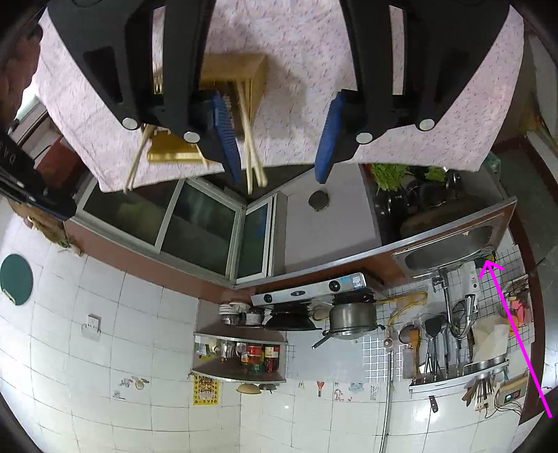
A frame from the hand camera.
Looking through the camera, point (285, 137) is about 36.9 centimeters away.
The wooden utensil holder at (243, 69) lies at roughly 18.4 centimeters from the camera.
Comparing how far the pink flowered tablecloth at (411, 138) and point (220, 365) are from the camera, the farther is point (220, 365).
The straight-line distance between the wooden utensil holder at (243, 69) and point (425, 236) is 75.3 centimeters.
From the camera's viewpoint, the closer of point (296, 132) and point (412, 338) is point (296, 132).
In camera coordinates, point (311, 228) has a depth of 116.5 centimeters.
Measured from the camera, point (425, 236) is 64.1 centimeters away.
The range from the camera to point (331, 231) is 105.4 centimeters.
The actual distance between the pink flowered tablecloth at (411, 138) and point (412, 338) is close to 105.4 centimeters.
